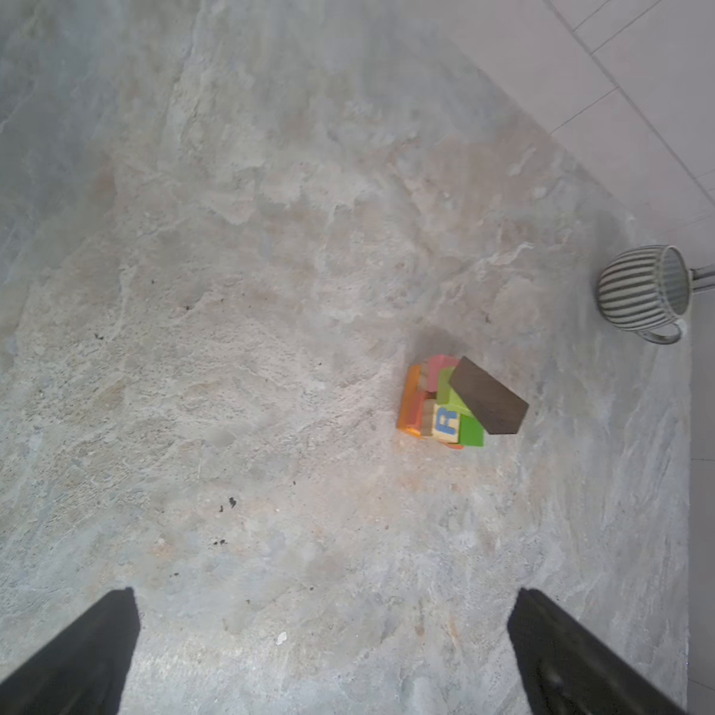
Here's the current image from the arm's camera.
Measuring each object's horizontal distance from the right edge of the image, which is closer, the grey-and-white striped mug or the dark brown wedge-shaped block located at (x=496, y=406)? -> The grey-and-white striped mug
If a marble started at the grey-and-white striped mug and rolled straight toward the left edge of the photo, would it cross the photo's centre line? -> Yes
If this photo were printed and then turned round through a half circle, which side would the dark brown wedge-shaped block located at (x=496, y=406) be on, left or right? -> Left
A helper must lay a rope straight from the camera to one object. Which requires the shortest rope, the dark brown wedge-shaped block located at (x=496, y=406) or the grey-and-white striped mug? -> The dark brown wedge-shaped block
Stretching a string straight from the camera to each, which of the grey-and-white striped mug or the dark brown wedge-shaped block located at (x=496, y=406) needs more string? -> The grey-and-white striped mug
